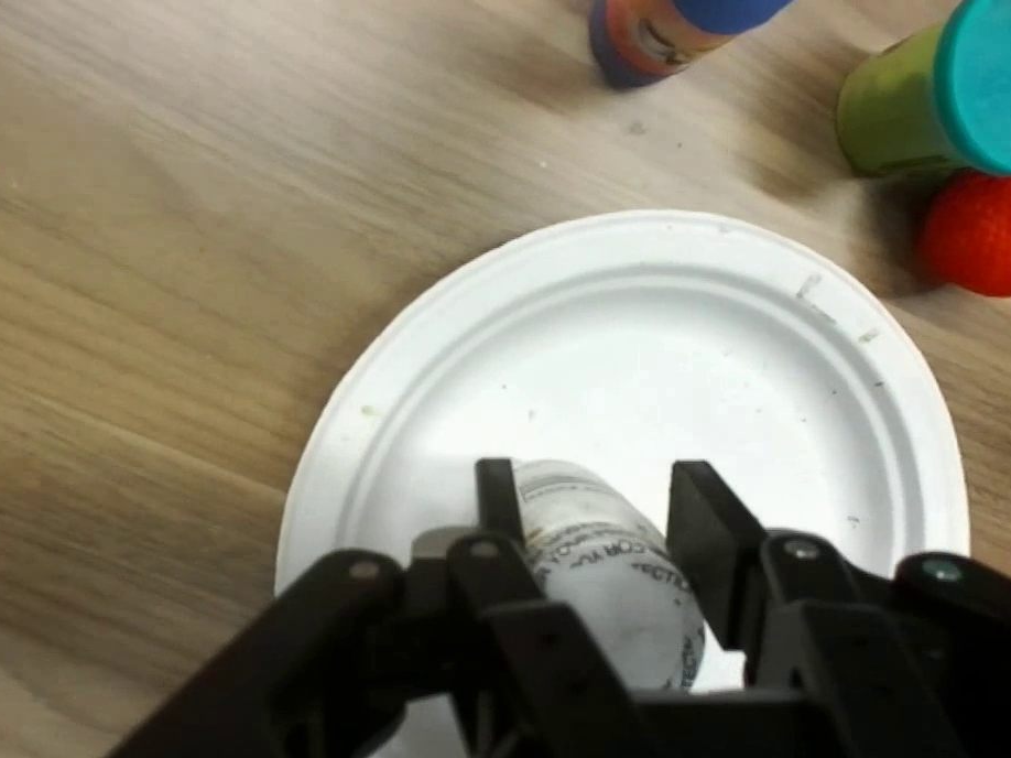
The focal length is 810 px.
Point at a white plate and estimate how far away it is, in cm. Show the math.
Location: (723, 397)
Edges: (325, 406), (938, 387)
Size in pixels = sqrt((938 - 325)**2 + (406 - 387)**2) = 613 px
Real size ~ 18.6 cm
Depth = focal length * real size / size in pixels = 810 * 18.6 / 613 = 24.6 cm
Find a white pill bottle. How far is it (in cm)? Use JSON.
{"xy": [628, 616], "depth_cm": 15.7}
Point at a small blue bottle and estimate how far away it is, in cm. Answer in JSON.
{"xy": [648, 40], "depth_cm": 20.8}
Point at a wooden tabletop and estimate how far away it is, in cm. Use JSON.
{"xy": [18, 277], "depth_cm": 22.0}
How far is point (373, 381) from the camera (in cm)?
22.0
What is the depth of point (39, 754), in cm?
23.8
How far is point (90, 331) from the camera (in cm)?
22.5
